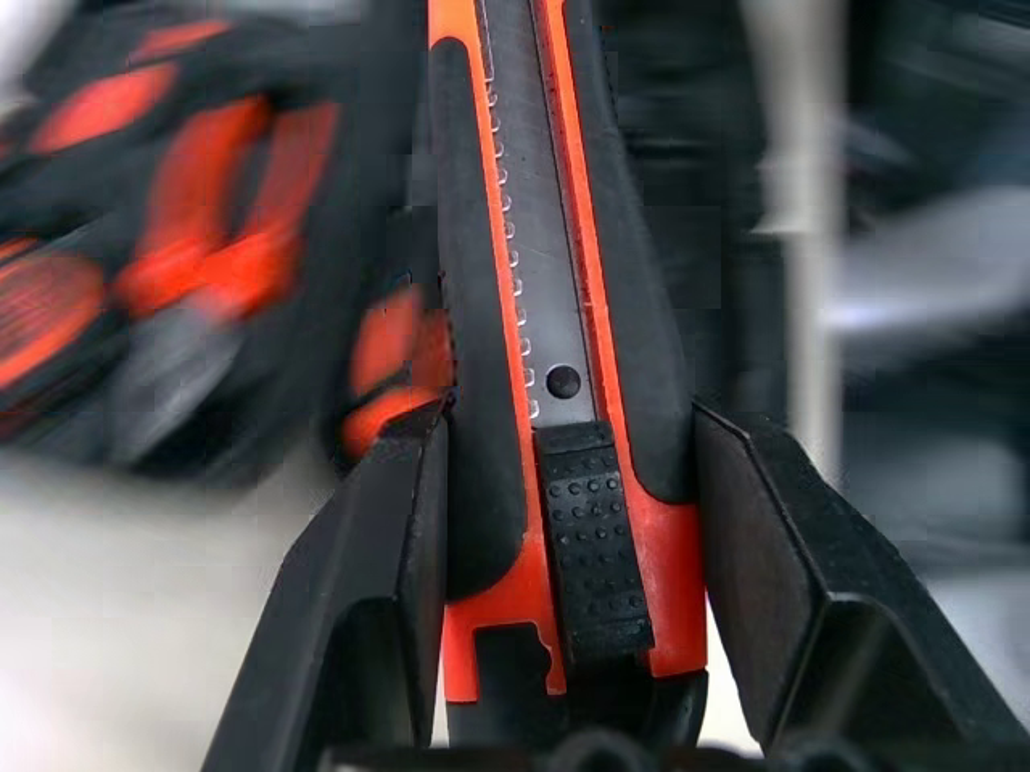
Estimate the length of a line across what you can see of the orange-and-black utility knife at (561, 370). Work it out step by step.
True size ≈ 3.5 cm
Edges: (456, 373), (689, 368)
Apparent size = sqrt((689 - 456)^2 + (373 - 368)^2) = 233 px
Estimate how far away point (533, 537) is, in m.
0.09
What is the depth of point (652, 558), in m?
0.09
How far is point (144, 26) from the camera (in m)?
0.25
